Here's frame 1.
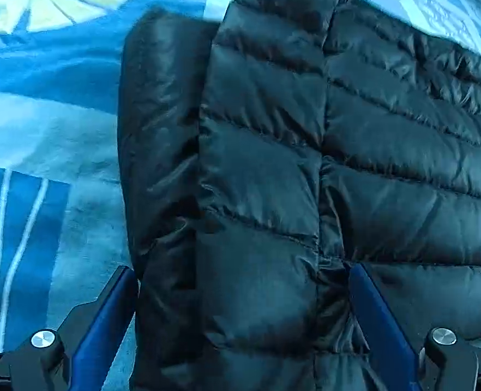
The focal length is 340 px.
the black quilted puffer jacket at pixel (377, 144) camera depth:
13.8 centimetres.
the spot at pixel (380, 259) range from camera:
12.3 centimetres.
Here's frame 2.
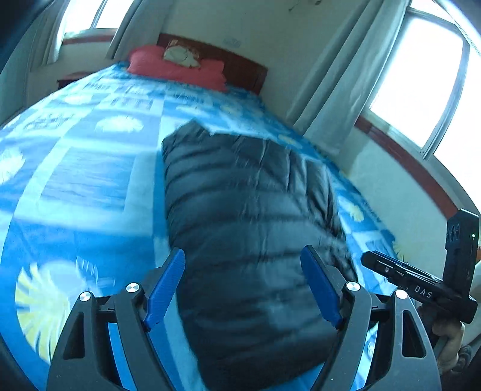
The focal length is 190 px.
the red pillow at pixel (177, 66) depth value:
103.8 centimetres.
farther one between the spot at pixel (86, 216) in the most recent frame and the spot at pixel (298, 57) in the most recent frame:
The spot at pixel (298, 57) in the most recent frame.
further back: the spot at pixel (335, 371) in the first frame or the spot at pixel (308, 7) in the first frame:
The spot at pixel (308, 7) in the first frame.
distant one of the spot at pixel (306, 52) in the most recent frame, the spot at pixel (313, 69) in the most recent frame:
The spot at pixel (306, 52) in the most recent frame.
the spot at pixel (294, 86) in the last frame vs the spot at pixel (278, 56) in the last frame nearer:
The spot at pixel (294, 86) in the last frame.
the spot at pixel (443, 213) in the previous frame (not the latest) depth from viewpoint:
13.7 centimetres.
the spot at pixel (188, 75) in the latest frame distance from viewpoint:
108.2 centimetres.
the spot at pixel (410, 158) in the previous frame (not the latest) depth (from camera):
14.2 centimetres.
